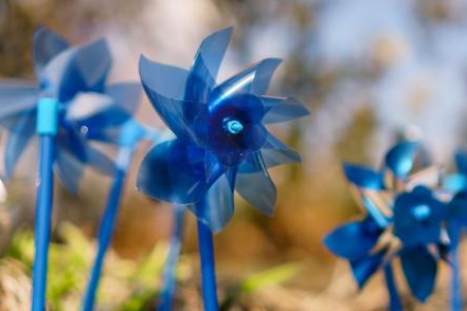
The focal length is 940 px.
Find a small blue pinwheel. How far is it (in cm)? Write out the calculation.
Position in the image: (214, 134)
Edges: (214, 33), (218, 230)
Span in the image = sqrt((218 - 214)^2 + (230 - 33)^2) = 197 px
Actual span: about 13.0 cm
Distance from the camera = focal length * actual span / span in the image = 940 * 13.0 / 197 = 62.0 cm
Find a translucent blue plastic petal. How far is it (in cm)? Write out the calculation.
Position in the image: (168, 95)
Edges: (144, 57), (193, 140)
Span in the image = sqrt((193 - 144)^2 + (140 - 57)^2) = 96 px
Actual span: about 6.2 cm
Distance from the camera = focal length * actual span / span in the image = 940 * 6.2 / 96 = 60.7 cm
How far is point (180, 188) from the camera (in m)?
0.616
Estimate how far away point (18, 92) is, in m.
0.729
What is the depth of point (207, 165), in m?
0.622
